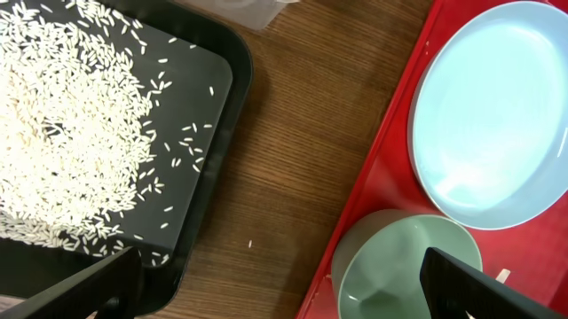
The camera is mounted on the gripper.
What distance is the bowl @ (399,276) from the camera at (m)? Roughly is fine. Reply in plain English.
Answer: That's 0.26 meters.
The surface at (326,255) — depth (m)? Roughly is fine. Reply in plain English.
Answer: The surface at (326,255) sits about 0.24 meters away.
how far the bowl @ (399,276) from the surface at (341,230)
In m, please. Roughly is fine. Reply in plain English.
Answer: That's roughly 0.08 meters.
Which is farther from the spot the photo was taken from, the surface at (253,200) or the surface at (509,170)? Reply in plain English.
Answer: That would be the surface at (509,170).
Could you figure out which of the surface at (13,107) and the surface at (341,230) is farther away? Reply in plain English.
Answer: The surface at (341,230), it's more distant.
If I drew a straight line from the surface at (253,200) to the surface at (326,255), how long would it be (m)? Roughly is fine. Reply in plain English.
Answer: They're about 0.08 meters apart.
